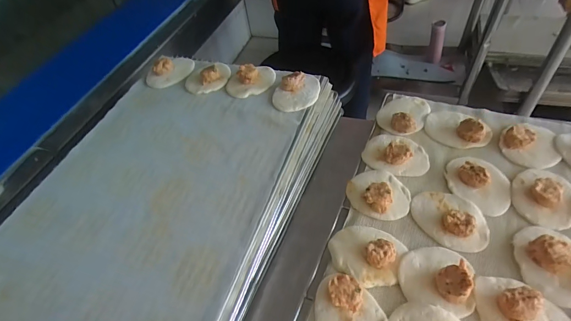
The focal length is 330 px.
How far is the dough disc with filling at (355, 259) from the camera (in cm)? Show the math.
Edges: (329, 250), (408, 250)
Actual size ~ 10.5 cm
Size in pixels = 408 - 329 = 79 px
Depth = focal length * actual size / size in pixels = 330 * 10.5 / 79 = 43.9 cm
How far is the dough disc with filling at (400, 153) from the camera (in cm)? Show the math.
Edges: (365, 146), (430, 166)
Actual size ~ 11.4 cm
Size in pixels = sqrt((430 - 365)**2 + (166 - 146)**2) = 68 px
Depth = focal length * actual size / size in pixels = 330 * 11.4 / 68 = 55.3 cm
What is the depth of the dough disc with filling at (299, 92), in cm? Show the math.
Edges: (273, 92), (320, 92)
Actual size ~ 8.8 cm
Size in pixels = 320 - 273 = 47 px
Depth = focal length * actual size / size in pixels = 330 * 8.8 / 47 = 61.8 cm
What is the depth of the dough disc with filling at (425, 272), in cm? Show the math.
Edges: (397, 274), (474, 274)
Actual size ~ 9.6 cm
Size in pixels = 474 - 397 = 77 px
Depth = focal length * actual size / size in pixels = 330 * 9.6 / 77 = 41.1 cm
